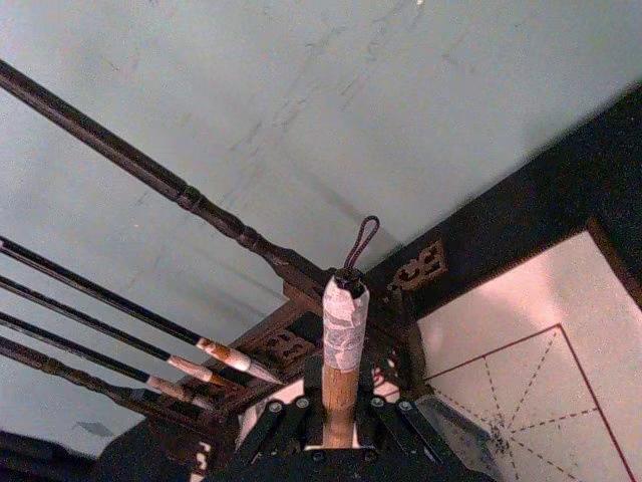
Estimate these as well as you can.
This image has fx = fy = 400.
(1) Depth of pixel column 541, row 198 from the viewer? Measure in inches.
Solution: It's 11.5 inches away.
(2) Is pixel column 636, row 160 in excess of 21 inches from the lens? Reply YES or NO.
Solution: NO
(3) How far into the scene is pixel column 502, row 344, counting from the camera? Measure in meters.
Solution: Around 0.251 meters.
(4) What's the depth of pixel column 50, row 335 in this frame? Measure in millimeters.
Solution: 296 millimeters.
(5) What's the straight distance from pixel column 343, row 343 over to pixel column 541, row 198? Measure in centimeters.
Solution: 23.4 centimeters
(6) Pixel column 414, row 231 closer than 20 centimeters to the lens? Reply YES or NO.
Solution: NO
